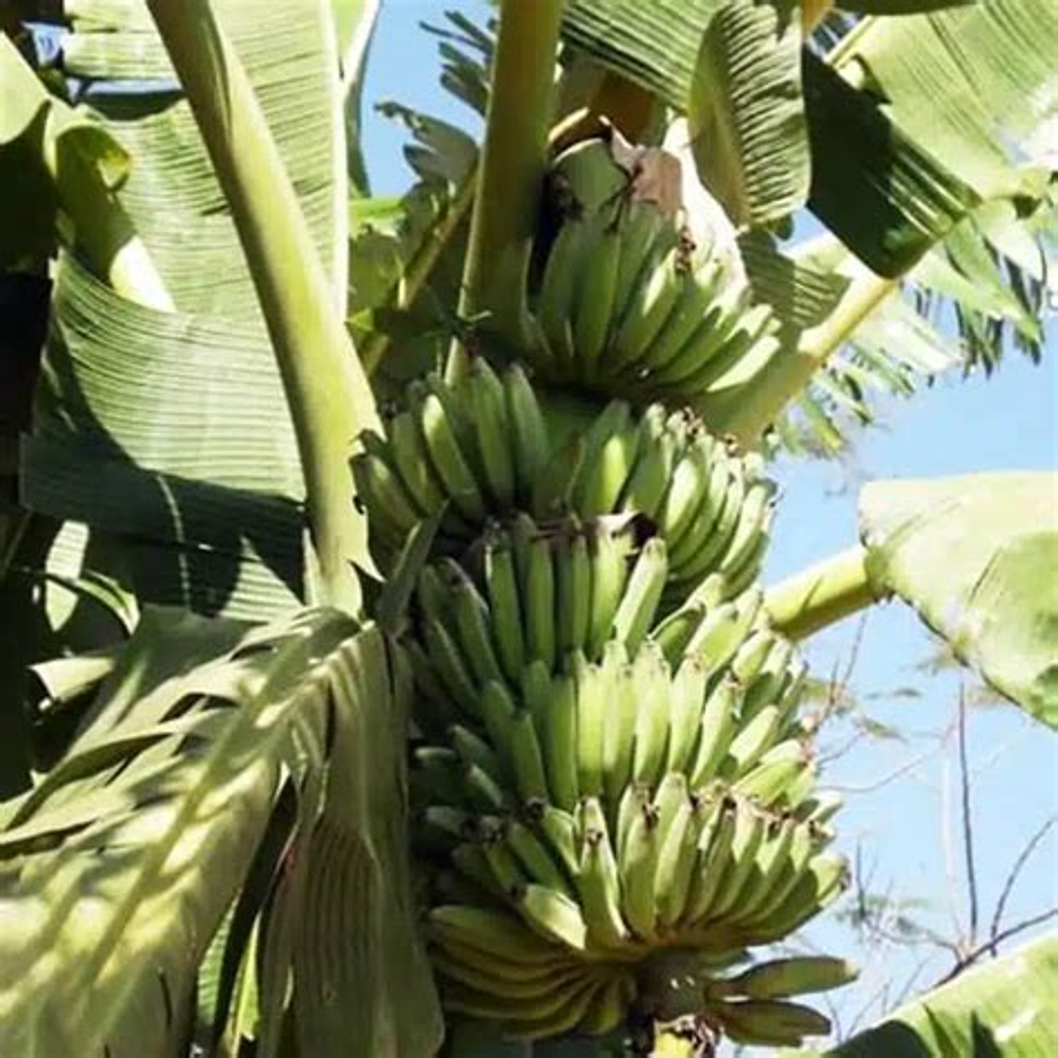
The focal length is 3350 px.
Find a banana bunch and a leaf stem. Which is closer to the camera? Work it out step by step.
Banana bunch: pixel (621, 804), depth: about 296.2 cm
Leaf stem: pixel (804, 360), depth: about 372.5 cm
Compare the depths: 296.2 < 372.5
Answer: banana bunch
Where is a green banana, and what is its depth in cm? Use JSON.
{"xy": [597, 300], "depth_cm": 335.0}
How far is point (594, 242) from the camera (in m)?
3.36
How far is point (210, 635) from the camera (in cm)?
299.6
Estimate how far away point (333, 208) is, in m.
3.76
